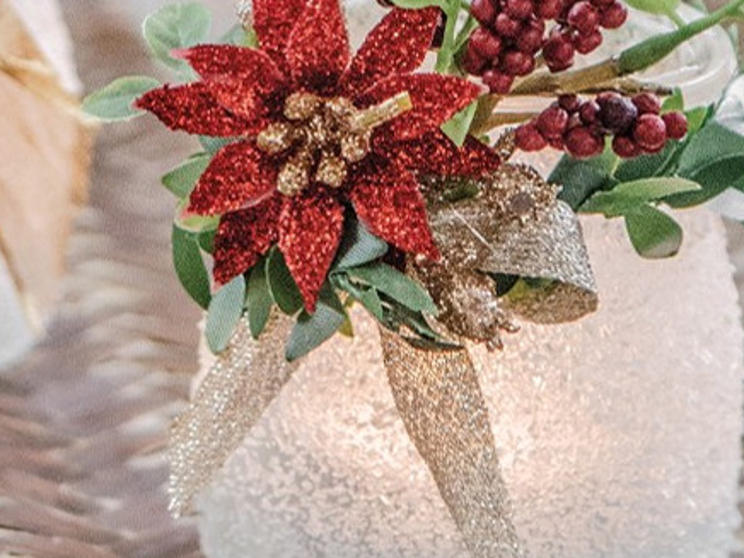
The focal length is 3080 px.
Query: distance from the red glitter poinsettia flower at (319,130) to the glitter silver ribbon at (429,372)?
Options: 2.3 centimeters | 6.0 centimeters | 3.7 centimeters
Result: 3.7 centimeters
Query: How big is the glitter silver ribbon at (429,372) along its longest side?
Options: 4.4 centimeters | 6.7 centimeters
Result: 6.7 centimeters
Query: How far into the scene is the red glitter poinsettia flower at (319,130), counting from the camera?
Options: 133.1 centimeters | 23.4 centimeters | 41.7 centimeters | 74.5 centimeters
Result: 41.7 centimeters
